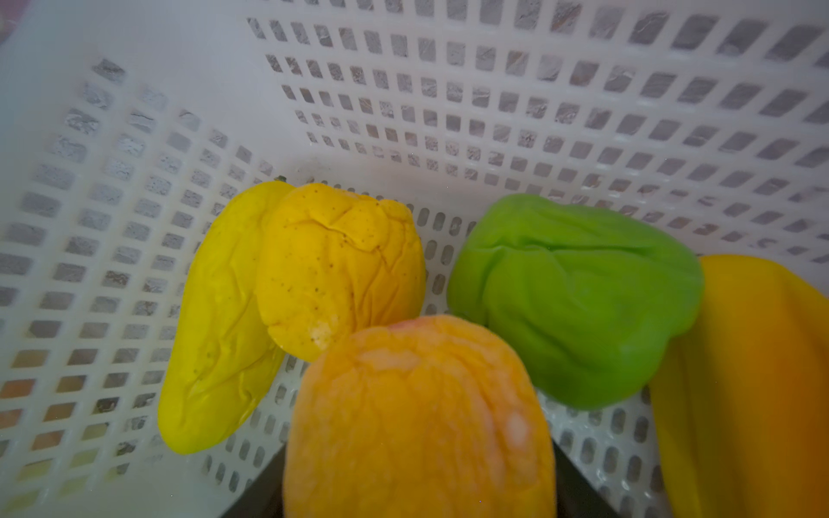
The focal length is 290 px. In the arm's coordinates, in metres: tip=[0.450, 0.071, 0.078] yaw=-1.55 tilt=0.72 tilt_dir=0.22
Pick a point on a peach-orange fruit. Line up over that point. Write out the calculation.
Peach-orange fruit: at (417, 417)
Spot straight below the gripper: (413, 418)
Gap right in the picture ≈ 0.008 m
Gap up in the picture ≈ 0.011 m
Picture right, in the arm's axes = (cos(yaw), sin(yaw)) = (cos(-1.55), sin(-1.55)) = (0.021, -1.000)
Picture up, in the arm's axes = (-sin(yaw), cos(yaw)) = (1.000, 0.021)
Move = gap right · picture right + gap up · picture up = 0.008 · (0.021, -1.000) + 0.011 · (1.000, 0.021) = (0.011, -0.008) m
Goal = tip + move = (0.450, 0.071) + (0.011, -0.008) = (0.461, 0.063) m
Length of the move = √(0.011² + (-0.008)²) = 0.014 m
Lined up before the move (within 0.02 m)? 0.014 < 0.02, so yes
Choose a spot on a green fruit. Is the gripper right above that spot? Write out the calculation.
Green fruit: at (574, 300)
Spot straight below the gripper: (413, 418)
Gap right in the picture ≈ 0.048 m
Gap up in the picture ≈ 0.033 m
Picture right, in the arm's axes = (cos(yaw), sin(yaw)) = (cos(-1.55), sin(-1.55)) = (0.021, -1.000)
Picture up, in the arm's axes = (-sin(yaw), cos(yaw)) = (1.000, 0.021)
Move = gap right · picture right + gap up · picture up = 0.048 · (0.021, -1.000) + 0.033 · (1.000, 0.021) = (0.034, -0.047) m
Goal = tip + move = (0.450, 0.071) + (0.034, -0.047) = (0.484, 0.024) m
Length of the move = √(0.034² + (-0.047)²) = 0.058 m
Lined up (within 0.02 m)? 0.058 ≥ 0.02, so no
